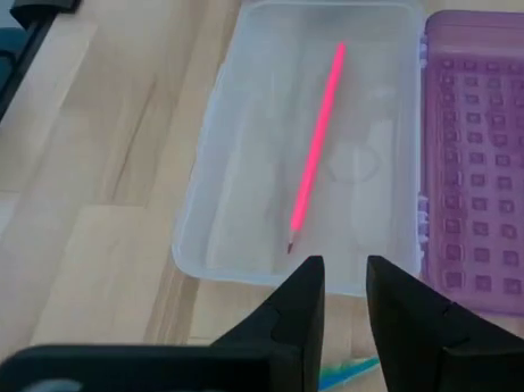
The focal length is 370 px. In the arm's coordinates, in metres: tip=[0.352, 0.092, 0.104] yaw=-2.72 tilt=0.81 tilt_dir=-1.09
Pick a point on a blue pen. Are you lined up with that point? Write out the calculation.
Blue pen: at (346, 369)
Where the gripper would land if it went straight down: (340, 325)
Gap right in the picture ≈ 0.003 m
Gap up in the picture ≈ -0.023 m
Picture right, in the arm's axes = (cos(yaw), sin(yaw)) = (cos(-2.72), sin(-2.72)) = (-0.912, -0.409)
Picture up, in the arm's axes = (-sin(yaw), cos(yaw)) = (0.409, -0.912)
Move = gap right × picture right + gap up × picture up = 0.003 × (-0.912, -0.409) + (-0.023) × (0.409, -0.912) = (-0.012, 0.020) m
Target = tip + move = (0.352, 0.092) + (-0.012, 0.020) = (0.340, 0.112) m
Distance to move = √((-0.012)² + 0.020²) = 0.023 m
Lined up (within 0.02 m)? 0.023 ≥ 0.02, so no
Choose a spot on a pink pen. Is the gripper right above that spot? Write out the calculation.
Pink pen: at (316, 142)
Where the gripper would land if it went straight down: (340, 325)
Gap right in the picture ≈ -0.012 m
Gap up in the picture ≈ 0.123 m
Picture right, in the arm's axes = (cos(yaw), sin(yaw)) = (cos(-2.72), sin(-2.72)) = (-0.912, -0.409)
Picture up, in the arm's axes = (-sin(yaw), cos(yaw)) = (0.409, -0.912)
Move = gap right × picture right + gap up × picture up = -0.012 × (-0.912, -0.409) + 0.123 × (0.409, -0.912) = (0.061, -0.107) m
Target = tip + move = (0.352, 0.092) + (0.061, -0.107) = (0.413, -0.015) m
Distance to move = √(0.061² + (-0.107)²) = 0.123 m
Lined up (within 0.02 m)? 0.123 ≥ 0.02, so no
